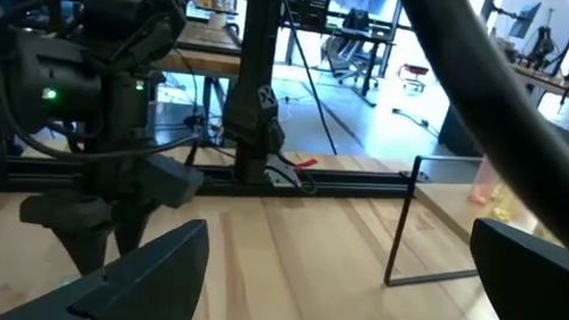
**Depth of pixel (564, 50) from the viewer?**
3.41 metres

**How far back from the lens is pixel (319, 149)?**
3.02 metres

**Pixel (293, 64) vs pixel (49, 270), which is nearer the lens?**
Pixel (49, 270)

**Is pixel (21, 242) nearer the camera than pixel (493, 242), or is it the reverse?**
Pixel (493, 242)

